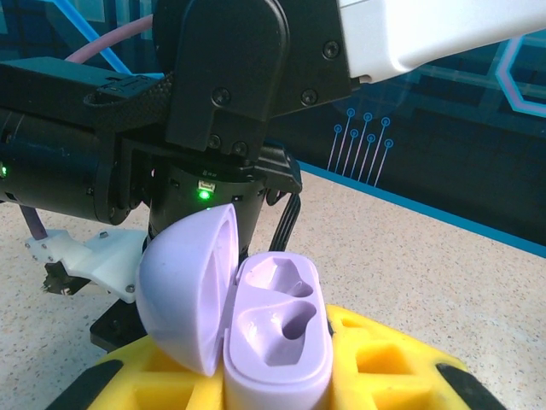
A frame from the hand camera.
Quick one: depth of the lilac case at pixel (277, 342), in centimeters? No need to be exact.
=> 7 centimetres
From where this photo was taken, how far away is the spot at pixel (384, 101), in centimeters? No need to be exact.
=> 64 centimetres
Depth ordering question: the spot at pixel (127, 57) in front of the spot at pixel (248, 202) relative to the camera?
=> no
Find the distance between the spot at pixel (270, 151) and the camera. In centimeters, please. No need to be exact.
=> 15 centimetres
